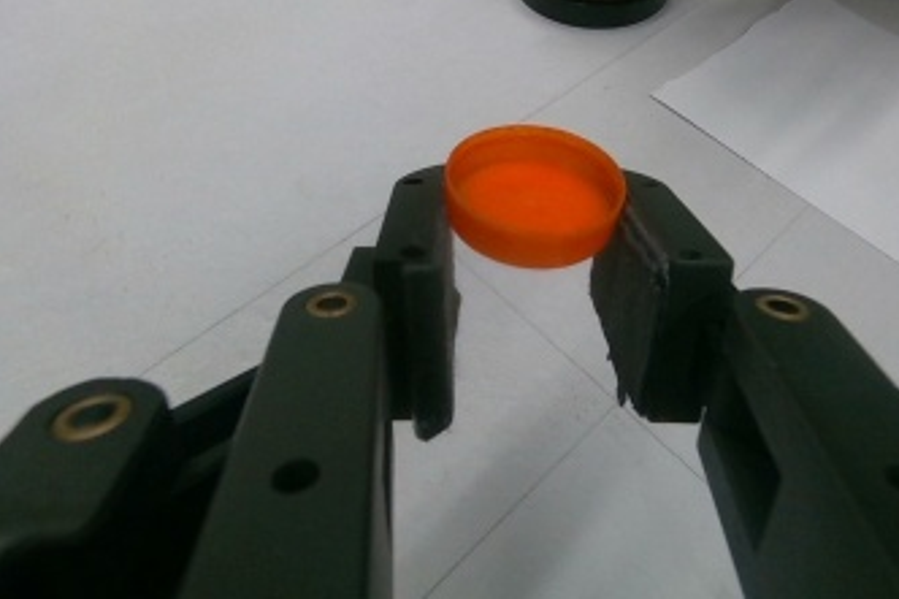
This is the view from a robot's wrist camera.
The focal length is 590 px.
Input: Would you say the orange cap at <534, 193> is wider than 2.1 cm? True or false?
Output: True.
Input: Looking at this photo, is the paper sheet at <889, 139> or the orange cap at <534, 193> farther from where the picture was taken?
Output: the paper sheet
